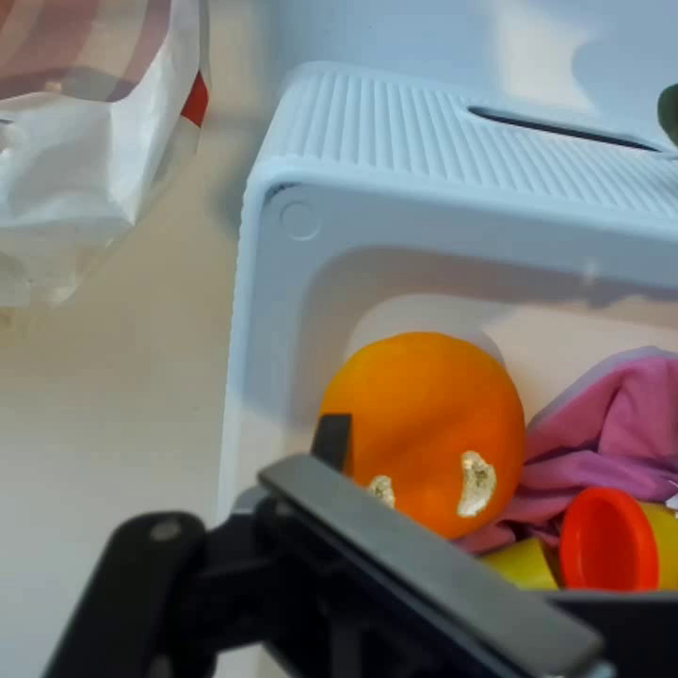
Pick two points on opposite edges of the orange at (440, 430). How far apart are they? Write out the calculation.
True size: about 8.3 cm
Opposite edges: (343, 366), (517, 482)
Size in the image = sqrt((517 - 343)^2 + (482 - 366)^2) = 209 px
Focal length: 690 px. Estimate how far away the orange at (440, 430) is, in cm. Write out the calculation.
Depth = focal length * true size / size in the image = 690 * 8.3 / 209 = 27.4 cm
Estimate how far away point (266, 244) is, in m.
0.239
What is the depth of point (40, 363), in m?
0.440
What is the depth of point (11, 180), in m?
0.269
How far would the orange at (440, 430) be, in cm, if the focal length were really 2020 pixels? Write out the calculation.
Depth = focal length * true size / size in the image = 2020 * 8.3 / 209 = 80.2 cm
